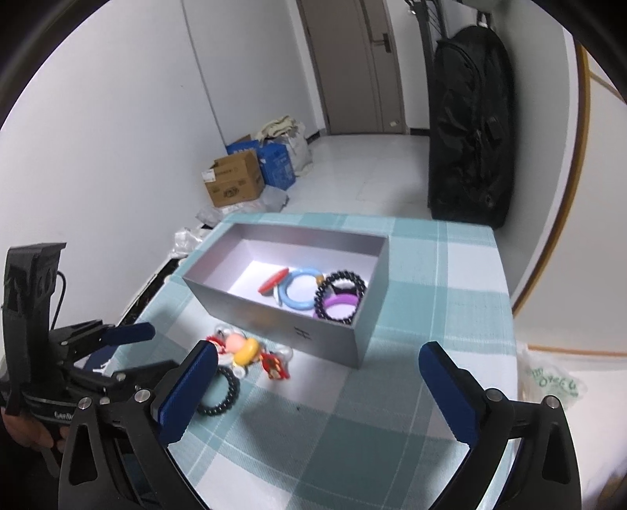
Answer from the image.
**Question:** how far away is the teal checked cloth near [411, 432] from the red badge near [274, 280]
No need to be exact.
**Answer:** ~191 millimetres

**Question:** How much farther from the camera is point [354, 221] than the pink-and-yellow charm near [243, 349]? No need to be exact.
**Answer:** ~143 millimetres

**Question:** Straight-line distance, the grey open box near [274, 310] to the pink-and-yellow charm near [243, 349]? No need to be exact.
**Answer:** ~60 millimetres

